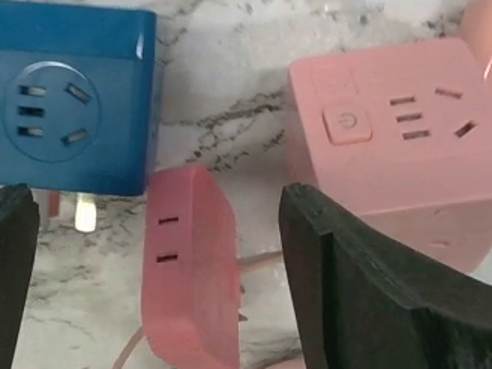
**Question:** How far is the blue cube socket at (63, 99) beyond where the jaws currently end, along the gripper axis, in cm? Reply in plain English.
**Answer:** To be level with the blue cube socket at (63, 99), the gripper must still advance 4.1 centimetres.

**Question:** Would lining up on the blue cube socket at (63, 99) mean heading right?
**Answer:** No

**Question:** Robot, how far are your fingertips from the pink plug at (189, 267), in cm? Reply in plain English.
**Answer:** Measured at the fingertips, my distance to the pink plug at (189, 267) is 2.6 centimetres.

